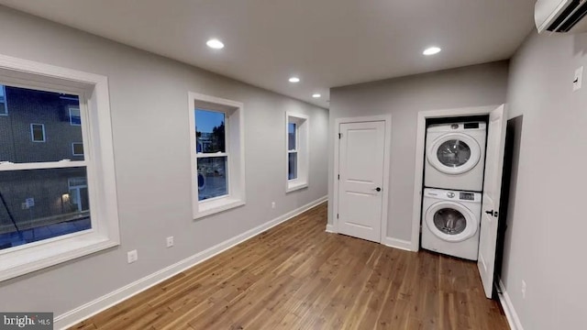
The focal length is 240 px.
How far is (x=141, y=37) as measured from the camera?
6.86ft

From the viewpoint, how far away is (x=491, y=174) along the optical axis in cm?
240

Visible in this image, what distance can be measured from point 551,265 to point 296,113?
4066mm

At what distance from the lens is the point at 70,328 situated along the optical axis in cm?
191

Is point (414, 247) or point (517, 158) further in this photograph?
point (414, 247)

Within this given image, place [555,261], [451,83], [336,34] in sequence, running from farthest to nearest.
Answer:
[451,83]
[336,34]
[555,261]

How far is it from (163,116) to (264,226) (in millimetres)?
2402

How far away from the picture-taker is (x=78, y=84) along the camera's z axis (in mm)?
2021

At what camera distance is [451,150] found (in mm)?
3123

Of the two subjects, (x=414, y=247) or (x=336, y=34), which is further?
(x=414, y=247)

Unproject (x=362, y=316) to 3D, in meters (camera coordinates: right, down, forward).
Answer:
(0.61, 1.34, 2.07)

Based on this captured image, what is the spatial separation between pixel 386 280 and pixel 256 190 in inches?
89.3

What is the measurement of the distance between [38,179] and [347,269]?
312cm

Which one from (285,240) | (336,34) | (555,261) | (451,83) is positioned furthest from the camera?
(285,240)

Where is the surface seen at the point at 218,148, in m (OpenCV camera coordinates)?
(-1.14, -0.24, 3.59)

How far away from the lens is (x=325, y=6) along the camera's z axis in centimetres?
164

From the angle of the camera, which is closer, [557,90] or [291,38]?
[557,90]

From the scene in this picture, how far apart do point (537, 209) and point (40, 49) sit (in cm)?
380

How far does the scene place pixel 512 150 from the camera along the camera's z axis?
2.28 metres

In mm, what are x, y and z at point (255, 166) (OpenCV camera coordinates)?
(-624, 23, 3863)

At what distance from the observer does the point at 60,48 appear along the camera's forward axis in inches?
73.4

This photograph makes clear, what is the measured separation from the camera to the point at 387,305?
87.2 inches

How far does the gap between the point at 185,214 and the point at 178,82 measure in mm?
1551
